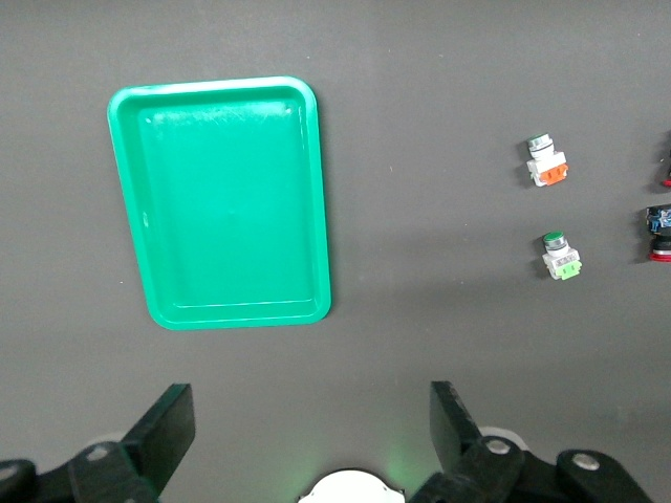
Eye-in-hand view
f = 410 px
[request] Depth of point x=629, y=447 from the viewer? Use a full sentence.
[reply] Judging by eye, point x=629, y=447 is 67.5 cm from the camera.
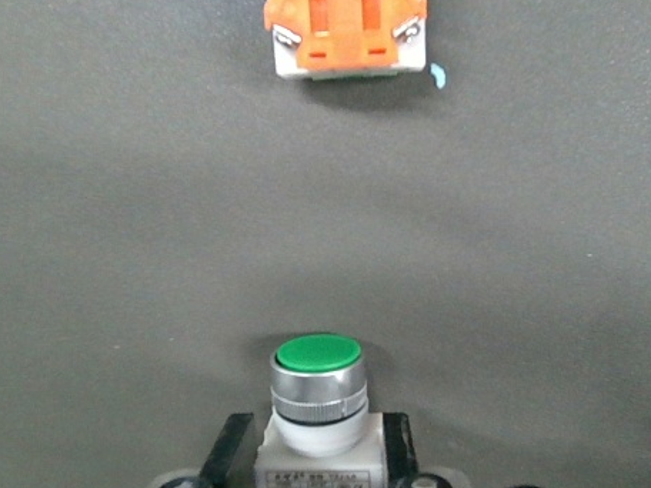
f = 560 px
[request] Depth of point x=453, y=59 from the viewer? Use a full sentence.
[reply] Judging by eye, point x=453, y=59 is 15.3 cm from the camera.
